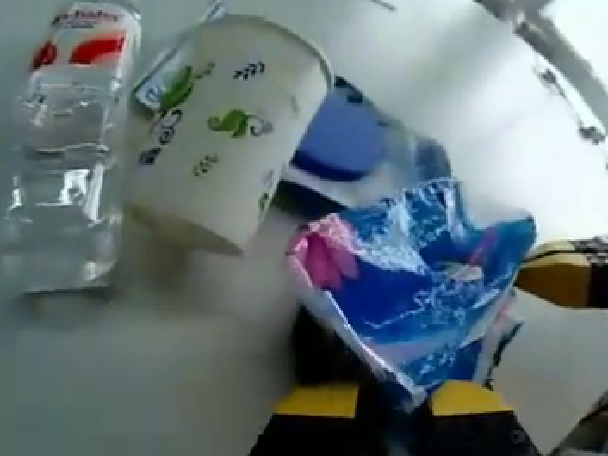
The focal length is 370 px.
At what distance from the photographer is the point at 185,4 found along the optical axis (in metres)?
0.245

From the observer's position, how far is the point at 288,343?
0.520 ft

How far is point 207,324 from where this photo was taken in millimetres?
147

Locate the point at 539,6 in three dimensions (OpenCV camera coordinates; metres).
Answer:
(1.704, -1.747, 1.987)

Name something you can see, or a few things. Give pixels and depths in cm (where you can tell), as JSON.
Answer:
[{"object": "clear water bottle", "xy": [69, 145]}, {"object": "white table", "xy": [6, 403]}, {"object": "paper cup", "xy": [219, 128], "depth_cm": 11.8}]

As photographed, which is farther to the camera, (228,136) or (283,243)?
(283,243)

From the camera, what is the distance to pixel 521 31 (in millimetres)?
1755

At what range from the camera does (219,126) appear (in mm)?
119

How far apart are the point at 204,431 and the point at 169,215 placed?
0.267ft

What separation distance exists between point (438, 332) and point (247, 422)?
8.4cm

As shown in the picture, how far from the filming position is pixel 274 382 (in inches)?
5.75

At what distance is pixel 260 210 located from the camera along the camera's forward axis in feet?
0.442

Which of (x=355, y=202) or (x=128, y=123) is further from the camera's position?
(x=355, y=202)

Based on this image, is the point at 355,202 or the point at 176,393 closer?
the point at 176,393

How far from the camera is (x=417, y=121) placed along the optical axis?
0.312m

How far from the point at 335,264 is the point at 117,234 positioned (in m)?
0.083

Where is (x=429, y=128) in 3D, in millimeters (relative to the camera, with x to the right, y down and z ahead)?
(115, -94, 318)

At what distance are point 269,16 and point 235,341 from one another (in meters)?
0.275
